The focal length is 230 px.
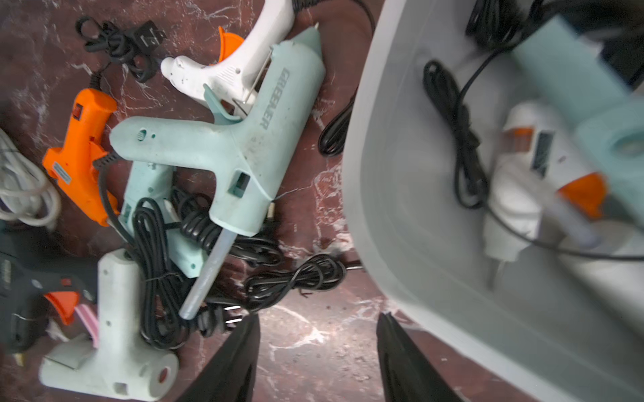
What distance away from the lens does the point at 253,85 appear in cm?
19.9

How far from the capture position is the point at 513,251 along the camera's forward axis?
0.521 ft

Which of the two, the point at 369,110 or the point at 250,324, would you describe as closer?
the point at 250,324

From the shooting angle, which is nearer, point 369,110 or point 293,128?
point 369,110

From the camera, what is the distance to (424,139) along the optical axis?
179mm

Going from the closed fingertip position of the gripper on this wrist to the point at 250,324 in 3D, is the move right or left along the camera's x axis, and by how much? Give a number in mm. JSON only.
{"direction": "left", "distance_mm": 26}

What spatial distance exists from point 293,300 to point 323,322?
0.113 ft

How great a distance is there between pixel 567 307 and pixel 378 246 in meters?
0.166

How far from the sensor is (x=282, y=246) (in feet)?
0.722

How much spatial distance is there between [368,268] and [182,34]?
0.274 metres

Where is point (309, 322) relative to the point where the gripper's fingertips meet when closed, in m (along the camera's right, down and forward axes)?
(-0.007, 0.062, 0.123)

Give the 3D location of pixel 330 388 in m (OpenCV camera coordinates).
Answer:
(0.014, 0.171, 0.217)

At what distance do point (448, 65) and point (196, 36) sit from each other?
0.236 m

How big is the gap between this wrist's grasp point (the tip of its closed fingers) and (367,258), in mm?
39

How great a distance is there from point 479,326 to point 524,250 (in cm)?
9.1

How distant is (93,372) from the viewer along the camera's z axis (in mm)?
226

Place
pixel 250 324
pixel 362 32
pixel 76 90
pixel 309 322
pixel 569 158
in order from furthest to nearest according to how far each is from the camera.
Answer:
pixel 76 90 → pixel 309 322 → pixel 362 32 → pixel 569 158 → pixel 250 324

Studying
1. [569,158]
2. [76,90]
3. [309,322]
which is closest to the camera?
[569,158]

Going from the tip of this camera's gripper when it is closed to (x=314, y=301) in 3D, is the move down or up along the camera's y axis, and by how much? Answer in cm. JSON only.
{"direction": "down", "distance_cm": 4.2}

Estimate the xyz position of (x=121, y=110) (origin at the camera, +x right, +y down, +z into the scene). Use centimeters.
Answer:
(-21.7, -9.1, 25.1)

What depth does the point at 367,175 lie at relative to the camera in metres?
0.114

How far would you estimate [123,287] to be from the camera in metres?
0.216

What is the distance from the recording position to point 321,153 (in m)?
0.190

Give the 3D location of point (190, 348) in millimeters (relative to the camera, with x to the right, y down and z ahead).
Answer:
(-139, 156, 249)

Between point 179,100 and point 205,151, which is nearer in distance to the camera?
point 205,151

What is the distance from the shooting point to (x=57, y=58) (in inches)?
10.52

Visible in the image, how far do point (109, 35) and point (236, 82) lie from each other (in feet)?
0.489
